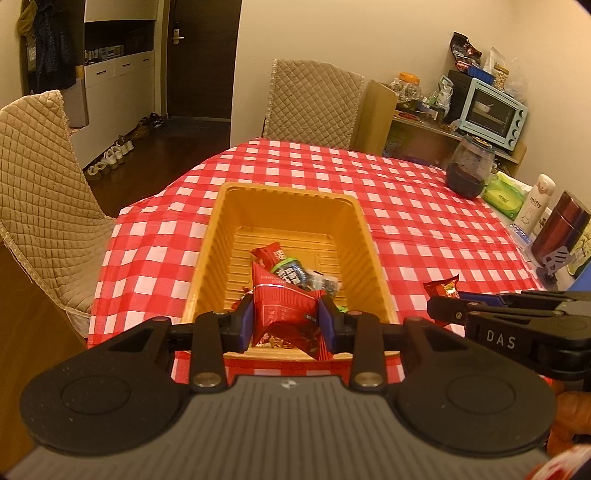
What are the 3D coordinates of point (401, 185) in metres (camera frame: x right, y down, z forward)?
(0.280, -0.116, 0.632)

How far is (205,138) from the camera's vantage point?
8.329 ft

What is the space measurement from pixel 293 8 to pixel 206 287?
4.697 ft

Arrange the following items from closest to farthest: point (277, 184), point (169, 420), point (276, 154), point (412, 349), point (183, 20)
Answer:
point (169, 420)
point (412, 349)
point (277, 184)
point (276, 154)
point (183, 20)

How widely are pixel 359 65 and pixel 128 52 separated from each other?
2291 millimetres

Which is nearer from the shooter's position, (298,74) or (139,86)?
(298,74)

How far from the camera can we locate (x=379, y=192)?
1.916 ft

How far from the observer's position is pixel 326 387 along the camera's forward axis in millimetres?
57

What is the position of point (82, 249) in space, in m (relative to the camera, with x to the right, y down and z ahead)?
(-0.681, 0.053, 0.724)

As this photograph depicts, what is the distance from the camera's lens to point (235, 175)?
556 millimetres

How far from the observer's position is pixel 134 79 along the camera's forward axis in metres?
2.08

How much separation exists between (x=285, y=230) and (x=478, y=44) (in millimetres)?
1700

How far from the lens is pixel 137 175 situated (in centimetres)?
189.5

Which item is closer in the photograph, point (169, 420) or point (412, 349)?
point (169, 420)

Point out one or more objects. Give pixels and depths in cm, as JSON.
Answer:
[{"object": "red snack packet", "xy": [284, 314], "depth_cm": 13.6}, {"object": "yellow tray", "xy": [222, 225], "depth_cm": 35.1}]

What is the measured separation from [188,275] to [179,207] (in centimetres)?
14.8

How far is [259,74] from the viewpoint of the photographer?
1290 mm

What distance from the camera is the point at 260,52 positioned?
3.987ft
